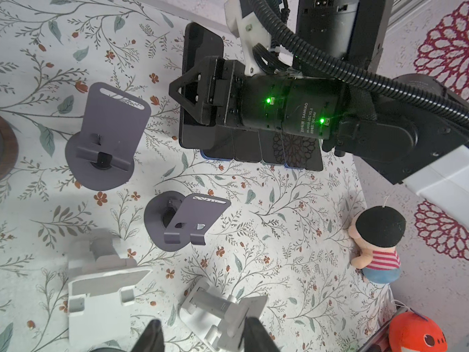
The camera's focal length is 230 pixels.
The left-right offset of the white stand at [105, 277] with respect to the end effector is 8 centimetres left.
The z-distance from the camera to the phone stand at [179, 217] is 27 centimetres.
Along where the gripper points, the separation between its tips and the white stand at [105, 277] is 8 centimetres.
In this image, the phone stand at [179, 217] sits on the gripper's left.
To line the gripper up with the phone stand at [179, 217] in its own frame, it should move 3 centimetres left and 5 centimetres down.
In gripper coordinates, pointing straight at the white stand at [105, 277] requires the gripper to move down.
